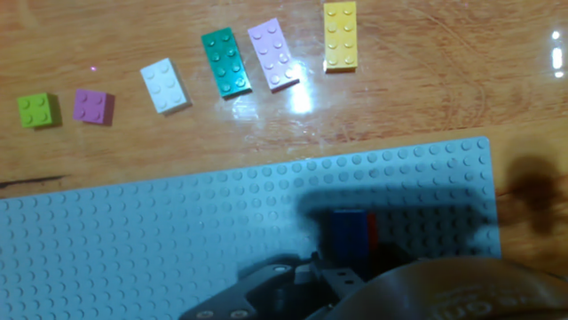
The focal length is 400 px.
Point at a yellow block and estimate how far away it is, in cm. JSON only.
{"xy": [338, 63], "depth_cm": 20.4}
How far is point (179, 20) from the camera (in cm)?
21.5
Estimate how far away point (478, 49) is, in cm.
21.0
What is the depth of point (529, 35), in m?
0.209
